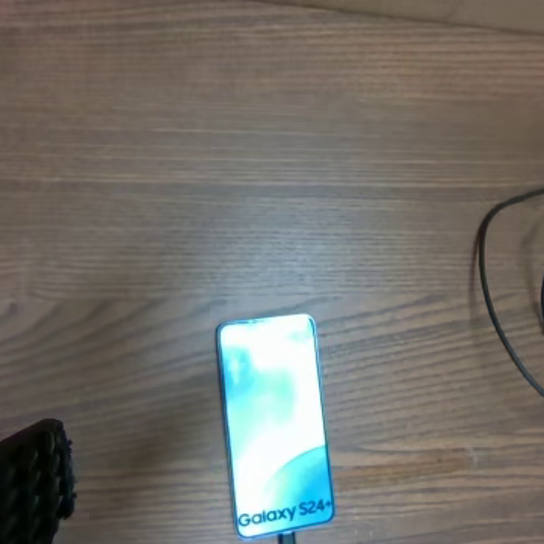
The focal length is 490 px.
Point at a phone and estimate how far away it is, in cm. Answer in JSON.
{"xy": [281, 482], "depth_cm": 36.5}
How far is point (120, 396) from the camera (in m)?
0.355
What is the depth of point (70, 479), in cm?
9.1
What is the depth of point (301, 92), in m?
0.416
